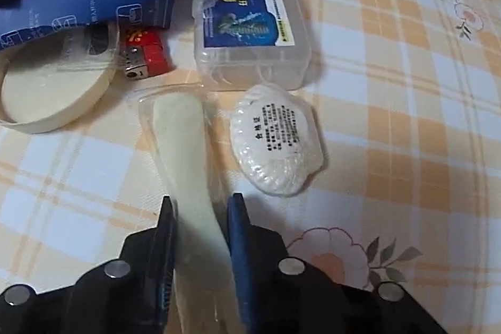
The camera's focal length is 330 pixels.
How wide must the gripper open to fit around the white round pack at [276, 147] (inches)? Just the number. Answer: 1.5
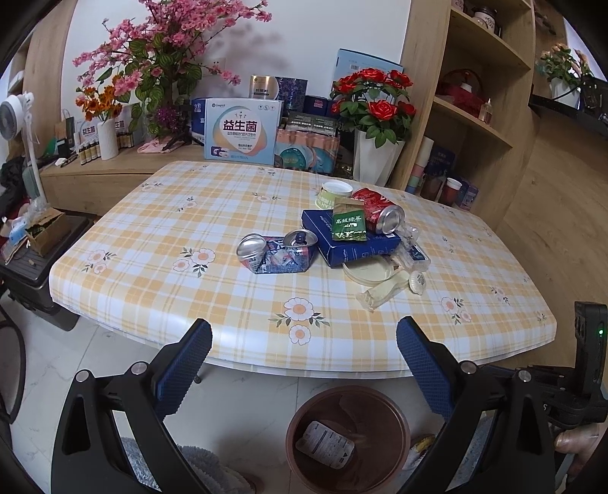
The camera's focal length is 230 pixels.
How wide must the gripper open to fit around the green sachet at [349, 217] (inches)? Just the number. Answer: 2.1
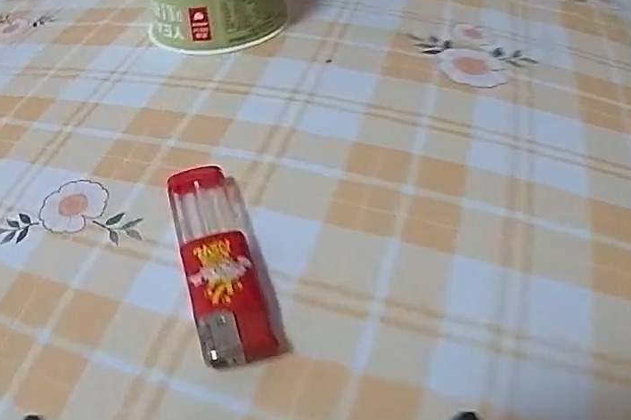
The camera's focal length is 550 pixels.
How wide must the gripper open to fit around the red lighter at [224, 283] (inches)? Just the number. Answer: 0.9
